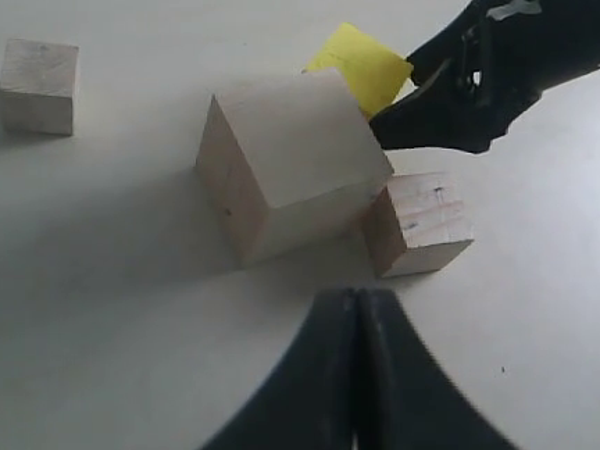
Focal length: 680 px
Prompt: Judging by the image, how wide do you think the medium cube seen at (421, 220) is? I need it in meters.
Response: 0.066 meters

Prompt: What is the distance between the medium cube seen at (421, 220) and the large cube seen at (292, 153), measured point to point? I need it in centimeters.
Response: 9.5 centimeters

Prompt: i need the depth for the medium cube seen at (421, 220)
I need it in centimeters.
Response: 41.6 centimeters

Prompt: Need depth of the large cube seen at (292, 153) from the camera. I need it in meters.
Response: 0.372 meters

